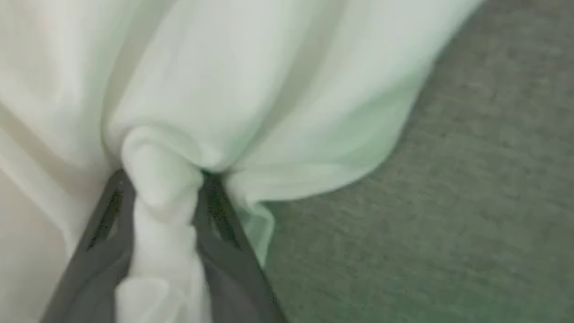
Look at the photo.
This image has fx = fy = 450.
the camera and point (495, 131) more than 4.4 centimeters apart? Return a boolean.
true
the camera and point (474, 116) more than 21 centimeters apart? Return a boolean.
false
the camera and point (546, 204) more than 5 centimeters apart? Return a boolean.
true
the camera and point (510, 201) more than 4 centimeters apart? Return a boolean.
true
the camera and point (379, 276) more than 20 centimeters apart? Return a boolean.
false
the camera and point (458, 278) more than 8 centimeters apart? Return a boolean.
true
